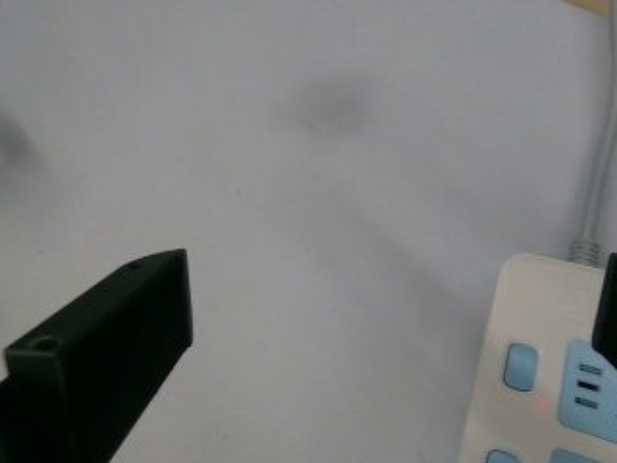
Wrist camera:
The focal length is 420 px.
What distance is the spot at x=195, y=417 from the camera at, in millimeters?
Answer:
approximately 221 millimeters
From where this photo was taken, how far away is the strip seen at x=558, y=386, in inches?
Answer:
approximately 6.0 inches
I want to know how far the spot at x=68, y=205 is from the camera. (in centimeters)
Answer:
approximately 31.6 centimeters
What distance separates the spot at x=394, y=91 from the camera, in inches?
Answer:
approximately 10.7 inches
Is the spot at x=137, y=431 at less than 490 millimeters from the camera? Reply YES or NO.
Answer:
YES
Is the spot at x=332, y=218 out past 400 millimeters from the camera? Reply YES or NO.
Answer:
NO
